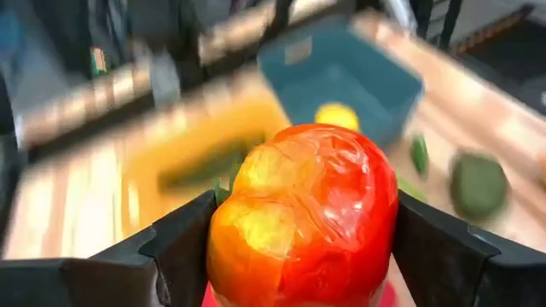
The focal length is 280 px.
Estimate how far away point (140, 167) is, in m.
0.357
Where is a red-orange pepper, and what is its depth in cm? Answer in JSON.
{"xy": [303, 217], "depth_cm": 7.6}
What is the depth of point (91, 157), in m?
0.481
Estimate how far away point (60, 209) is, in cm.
42.5
